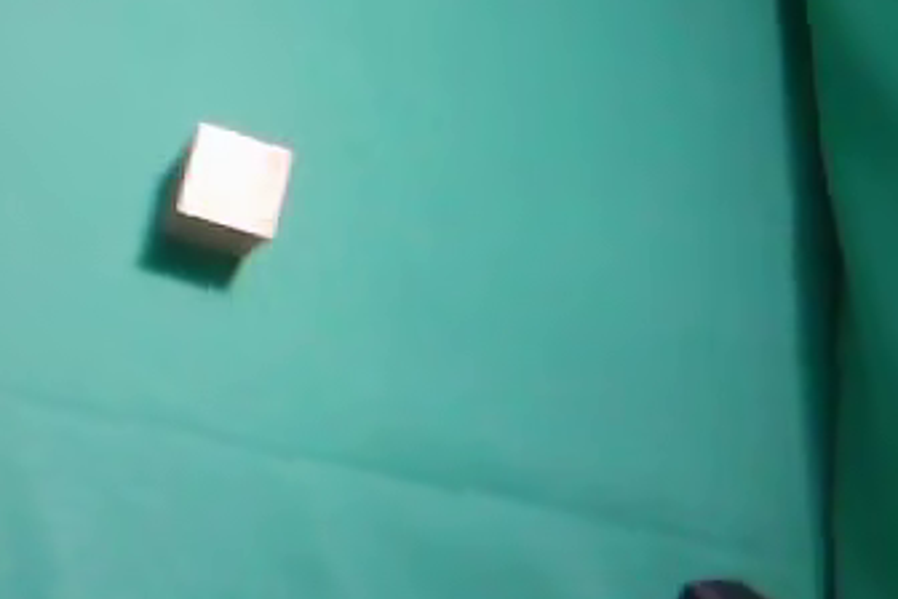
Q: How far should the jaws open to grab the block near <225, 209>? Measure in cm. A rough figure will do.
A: Something like 3 cm.
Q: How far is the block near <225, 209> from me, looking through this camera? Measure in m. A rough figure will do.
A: Depth: 0.40 m.
